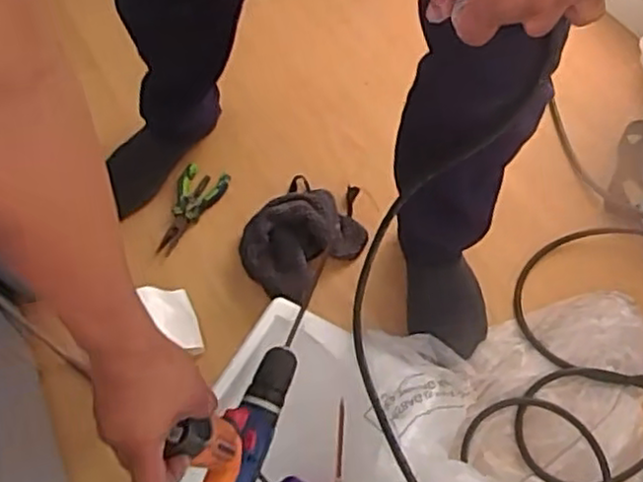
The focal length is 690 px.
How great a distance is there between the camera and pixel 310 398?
0.947 meters

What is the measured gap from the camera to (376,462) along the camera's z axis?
0.761 metres

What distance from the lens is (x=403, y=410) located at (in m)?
0.764

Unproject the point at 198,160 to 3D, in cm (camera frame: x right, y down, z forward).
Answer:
(-18.6, -12.8, 111.7)

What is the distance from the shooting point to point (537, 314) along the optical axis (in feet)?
2.981

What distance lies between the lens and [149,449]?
22.23 inches

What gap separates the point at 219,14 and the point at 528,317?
21.71 inches

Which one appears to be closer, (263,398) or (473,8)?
(473,8)

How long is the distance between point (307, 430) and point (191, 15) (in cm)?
54.5

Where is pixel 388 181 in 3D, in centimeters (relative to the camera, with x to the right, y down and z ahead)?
(10.8, -9.2, 106.6)

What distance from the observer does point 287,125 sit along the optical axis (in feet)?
3.685

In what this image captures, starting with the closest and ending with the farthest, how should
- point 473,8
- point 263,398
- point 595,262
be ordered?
1. point 473,8
2. point 263,398
3. point 595,262

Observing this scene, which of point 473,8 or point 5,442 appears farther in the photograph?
point 5,442

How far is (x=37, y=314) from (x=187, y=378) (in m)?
0.493

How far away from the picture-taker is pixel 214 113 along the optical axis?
113.5 centimetres

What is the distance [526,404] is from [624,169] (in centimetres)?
38.6

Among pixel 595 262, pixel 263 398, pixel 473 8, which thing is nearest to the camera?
pixel 473 8

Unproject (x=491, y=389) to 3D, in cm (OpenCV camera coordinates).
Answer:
(22.0, 18.9, 86.7)

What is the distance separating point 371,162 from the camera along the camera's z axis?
3.551 ft

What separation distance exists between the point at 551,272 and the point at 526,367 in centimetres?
14.4

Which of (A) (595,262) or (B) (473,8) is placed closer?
(B) (473,8)

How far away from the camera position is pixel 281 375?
0.809 metres

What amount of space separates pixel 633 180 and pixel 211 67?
61.0 cm
